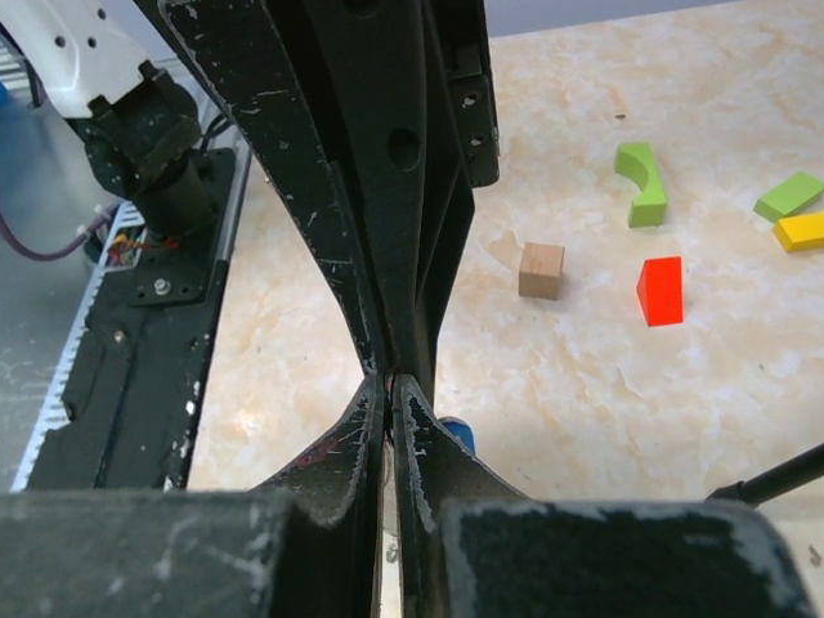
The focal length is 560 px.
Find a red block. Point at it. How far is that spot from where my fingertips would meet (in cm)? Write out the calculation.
Where the fingertips would meet: at (392, 389), depth: about 14.9 cm
Red block: at (662, 271), depth: about 39.4 cm
Forward = object depth - fingertip depth = 39.4 - 14.9 = 24.5 cm
Right of the fingertips: about 18.5 cm
Down from the fingertips: about -5.0 cm
Straight-line distance = sqrt(forward^2 + right^2 + down^2) = sqrt(24.5^2 + 18.5^2 + (-5.0)^2) = 31.1 cm
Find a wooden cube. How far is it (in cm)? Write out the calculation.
Position in the image: (541, 260)
Opposite edges: (537, 298), (543, 245)
Size in pixels = sqrt((543 - 537)^2 + (298 - 245)^2) = 53 px
Actual size: about 4.0 cm
Depth = focal length * actual size / size in pixels = 560 * 4.0 / 53 = 42.3 cm
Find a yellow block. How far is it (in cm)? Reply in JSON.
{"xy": [814, 231], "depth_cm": 41.4}
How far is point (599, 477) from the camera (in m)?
0.348
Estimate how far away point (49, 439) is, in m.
0.414
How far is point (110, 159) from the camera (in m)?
0.418
